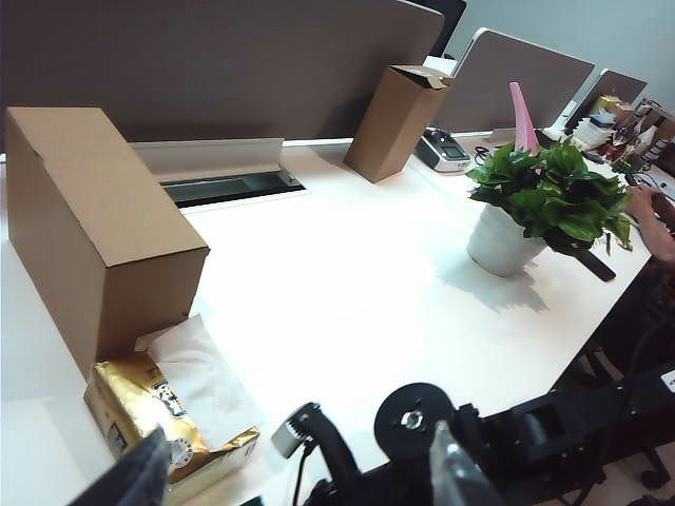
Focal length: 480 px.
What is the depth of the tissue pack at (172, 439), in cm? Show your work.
True size ≈ 15.0 cm
Opposite edges: (88, 383), (224, 475)
Size in the image = sqrt((224 - 88)^2 + (475 - 383)^2) = 164 px
Depth = focal length * true size / size in the image = 480 * 15.0 / 164 = 43.9 cm
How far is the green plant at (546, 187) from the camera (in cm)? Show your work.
True size ≈ 30.3 cm
Opposite edges: (497, 152), (625, 244)
Size in the image = sqrt((625 - 497)^2 + (244 - 152)^2) = 158 px
Depth = focal length * true size / size in the image = 480 * 30.3 / 158 = 92.1 cm
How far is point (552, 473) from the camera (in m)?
0.352
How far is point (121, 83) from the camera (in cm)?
68.5
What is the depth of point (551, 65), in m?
1.789
